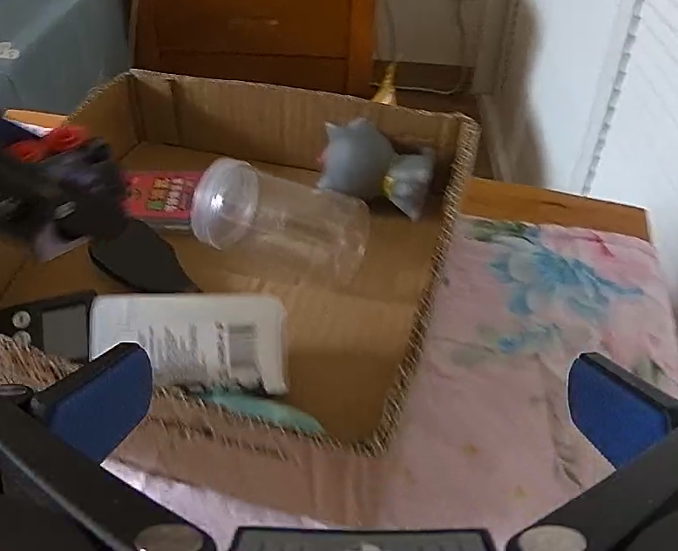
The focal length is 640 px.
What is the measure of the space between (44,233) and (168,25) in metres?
1.097

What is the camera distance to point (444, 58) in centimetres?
157.4

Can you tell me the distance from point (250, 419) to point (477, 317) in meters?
0.182

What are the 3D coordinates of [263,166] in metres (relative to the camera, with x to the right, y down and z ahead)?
(-0.053, -0.076, 0.451)

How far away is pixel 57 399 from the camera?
0.316 feet

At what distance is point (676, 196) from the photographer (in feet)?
1.858

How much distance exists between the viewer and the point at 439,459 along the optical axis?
30.6cm

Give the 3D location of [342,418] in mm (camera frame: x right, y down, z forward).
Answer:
(2, 68, 305)

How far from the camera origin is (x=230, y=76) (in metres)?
1.223

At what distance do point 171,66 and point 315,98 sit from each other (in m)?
0.911

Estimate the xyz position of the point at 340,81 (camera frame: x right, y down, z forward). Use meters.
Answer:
(0.001, -0.373, 1.218)

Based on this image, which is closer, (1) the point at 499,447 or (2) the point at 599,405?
(2) the point at 599,405

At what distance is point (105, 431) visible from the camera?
0.109 m

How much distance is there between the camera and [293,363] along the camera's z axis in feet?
1.076

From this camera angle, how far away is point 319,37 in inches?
45.33

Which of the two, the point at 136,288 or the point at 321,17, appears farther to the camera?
the point at 321,17

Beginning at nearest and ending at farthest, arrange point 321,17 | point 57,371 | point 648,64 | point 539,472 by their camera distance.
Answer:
point 57,371 < point 539,472 < point 648,64 < point 321,17

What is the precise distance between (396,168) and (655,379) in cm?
19.9

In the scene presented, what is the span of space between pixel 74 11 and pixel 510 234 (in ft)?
2.801

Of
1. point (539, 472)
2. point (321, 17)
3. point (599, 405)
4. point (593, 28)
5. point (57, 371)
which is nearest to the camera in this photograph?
point (599, 405)

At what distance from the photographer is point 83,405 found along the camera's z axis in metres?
0.102

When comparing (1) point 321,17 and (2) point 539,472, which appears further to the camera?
(1) point 321,17

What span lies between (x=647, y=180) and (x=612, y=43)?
19.6 centimetres
